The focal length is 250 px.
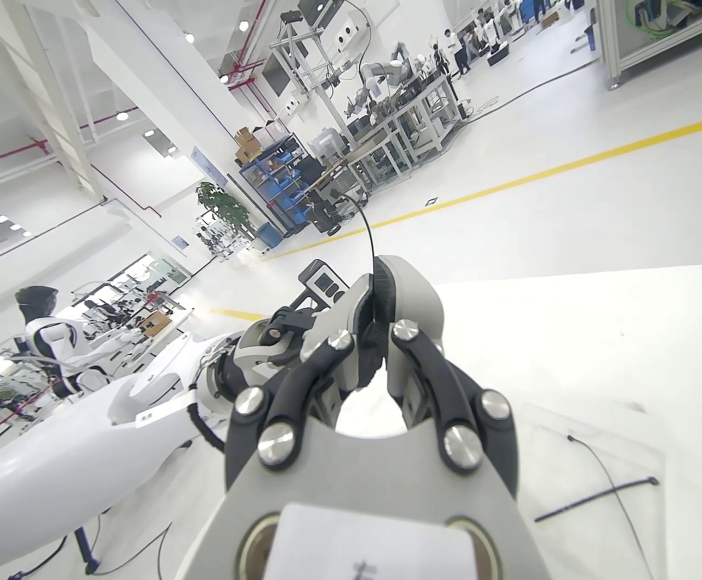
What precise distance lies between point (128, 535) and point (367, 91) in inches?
183.69

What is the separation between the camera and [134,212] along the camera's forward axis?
5393 mm

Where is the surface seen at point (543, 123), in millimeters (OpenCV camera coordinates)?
(1675, -1441, 2394)

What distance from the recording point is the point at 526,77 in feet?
12.054

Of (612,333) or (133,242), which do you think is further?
(133,242)

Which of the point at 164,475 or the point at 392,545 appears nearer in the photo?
the point at 392,545

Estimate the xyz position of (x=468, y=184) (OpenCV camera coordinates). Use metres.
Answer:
(0.945, -0.855, 2.398)

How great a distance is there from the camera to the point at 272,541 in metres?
0.049

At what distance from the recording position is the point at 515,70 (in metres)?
4.167

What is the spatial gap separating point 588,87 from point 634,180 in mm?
1864

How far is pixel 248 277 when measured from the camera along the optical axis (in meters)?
4.516

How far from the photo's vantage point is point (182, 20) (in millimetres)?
4077

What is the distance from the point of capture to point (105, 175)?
5.121 meters

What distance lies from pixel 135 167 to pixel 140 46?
109.14 inches

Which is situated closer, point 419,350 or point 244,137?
point 419,350

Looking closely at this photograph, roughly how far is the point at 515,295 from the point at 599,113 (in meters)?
2.551

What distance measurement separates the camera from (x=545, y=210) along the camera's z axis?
152.9 centimetres

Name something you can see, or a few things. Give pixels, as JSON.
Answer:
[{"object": "thin black zip tie", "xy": [369, 231]}]
